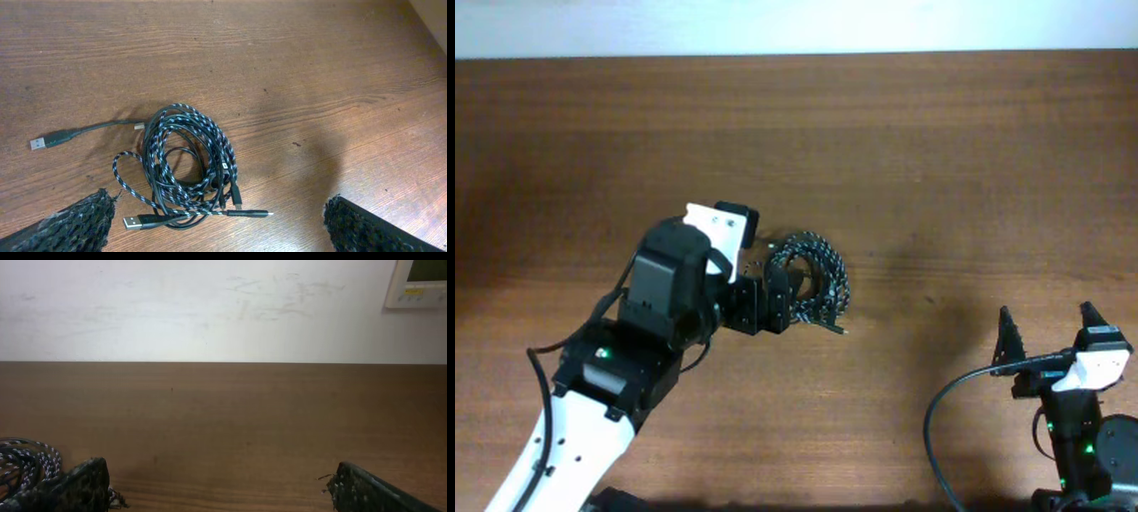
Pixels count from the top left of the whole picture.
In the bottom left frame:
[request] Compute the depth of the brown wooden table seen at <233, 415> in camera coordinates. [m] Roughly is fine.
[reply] Seen from the camera, the brown wooden table seen at <233, 415> lies at a depth of 0.43m.
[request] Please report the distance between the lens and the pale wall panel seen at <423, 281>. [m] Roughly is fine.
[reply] Looking through the camera, the pale wall panel seen at <423, 281> is about 0.50m away.
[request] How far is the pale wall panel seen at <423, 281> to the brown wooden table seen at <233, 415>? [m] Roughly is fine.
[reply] As the crow flies, the pale wall panel seen at <423, 281> to the brown wooden table seen at <233, 415> is 0.50m.
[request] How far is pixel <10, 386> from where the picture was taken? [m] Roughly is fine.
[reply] Pixel <10, 386> sits 0.55m from the camera.
